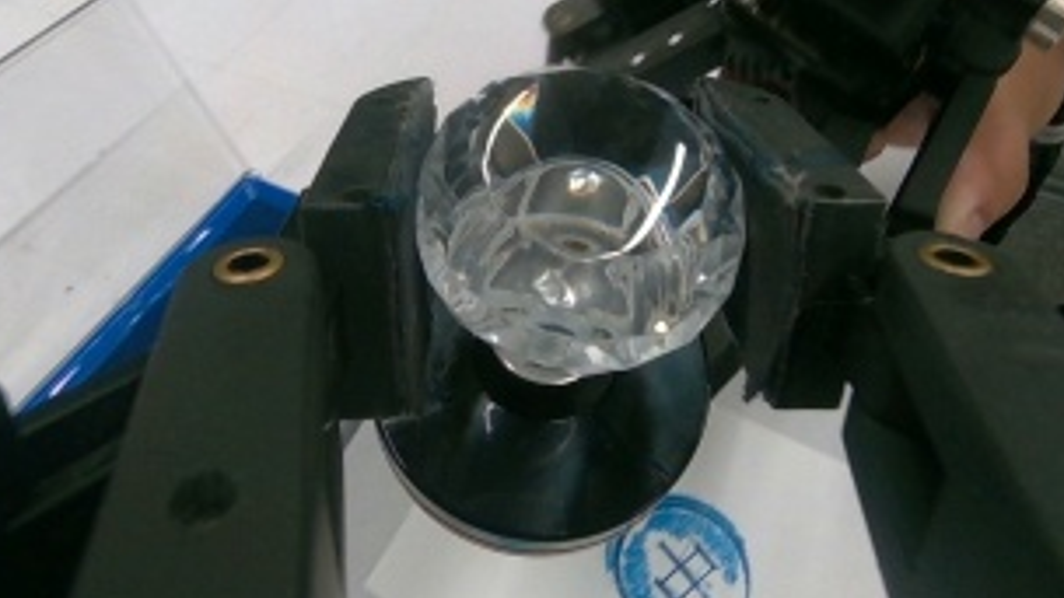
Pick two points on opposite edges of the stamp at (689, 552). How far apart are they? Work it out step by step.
Actual size ≈ 4.1 cm
Edges: (607, 552), (743, 552)
Size in pixels = 743 - 607 = 136 px
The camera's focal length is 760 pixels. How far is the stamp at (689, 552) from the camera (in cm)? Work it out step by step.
Distance from the camera = focal length × actual size / size in pixels = 760 × 4.1 / 136 = 22.9 cm
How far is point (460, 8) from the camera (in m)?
0.408
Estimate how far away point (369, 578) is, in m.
0.217
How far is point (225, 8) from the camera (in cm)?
39.8
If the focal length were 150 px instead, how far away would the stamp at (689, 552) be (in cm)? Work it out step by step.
Distance from the camera = focal length × actual size / size in pixels = 150 × 4.1 / 136 = 4.5 cm
